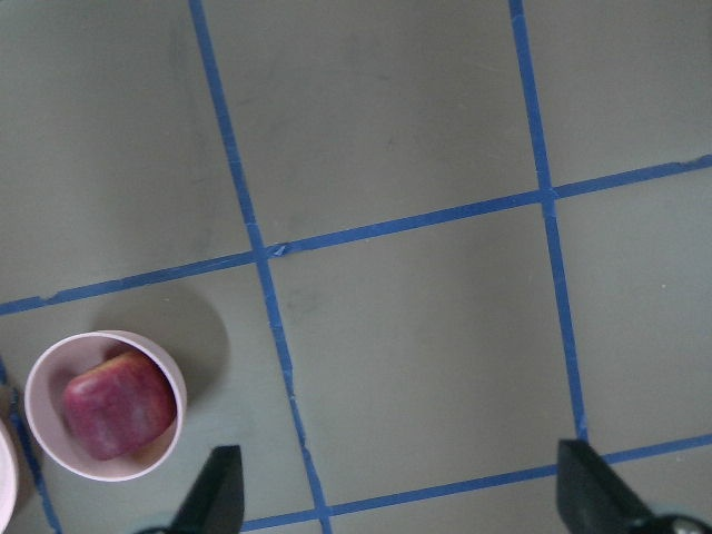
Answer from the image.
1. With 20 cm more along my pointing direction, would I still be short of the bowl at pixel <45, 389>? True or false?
true
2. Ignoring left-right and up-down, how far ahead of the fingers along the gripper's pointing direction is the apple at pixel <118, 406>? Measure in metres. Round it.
Still 0.21 m.
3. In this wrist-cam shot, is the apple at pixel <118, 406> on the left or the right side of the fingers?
The apple at pixel <118, 406>? left.
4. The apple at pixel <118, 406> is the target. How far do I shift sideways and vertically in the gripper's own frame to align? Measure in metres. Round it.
Shift 0.19 m to the left and 0.06 m down.
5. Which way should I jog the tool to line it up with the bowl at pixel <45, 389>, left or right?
Hmm, left.
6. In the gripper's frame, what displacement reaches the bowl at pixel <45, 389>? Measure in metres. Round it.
In the end effector's own frame, reaching the bowl at pixel <45, 389> takes a move of 0.26 m to the left, 0.06 m down and 0.24 m forward.
